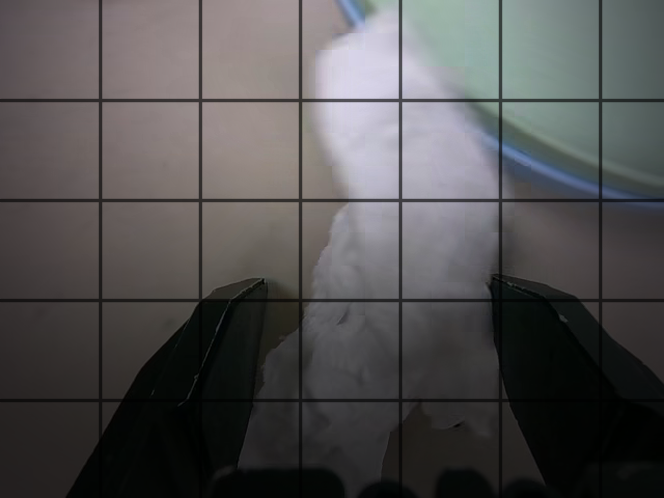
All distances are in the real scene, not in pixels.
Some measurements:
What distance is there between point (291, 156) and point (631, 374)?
~9.0cm

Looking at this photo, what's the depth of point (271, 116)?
~11.8cm

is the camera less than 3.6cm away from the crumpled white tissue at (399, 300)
no

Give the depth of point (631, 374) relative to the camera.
~6.2cm

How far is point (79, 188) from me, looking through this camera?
~10.8cm

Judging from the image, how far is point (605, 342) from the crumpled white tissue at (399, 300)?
~3.6cm

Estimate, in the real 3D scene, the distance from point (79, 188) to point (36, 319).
~3.5cm

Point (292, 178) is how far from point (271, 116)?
~2.1cm

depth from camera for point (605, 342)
~6.7cm

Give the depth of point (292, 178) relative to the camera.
~11.3cm

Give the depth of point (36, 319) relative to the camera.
~9.7cm

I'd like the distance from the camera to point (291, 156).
~11.5cm

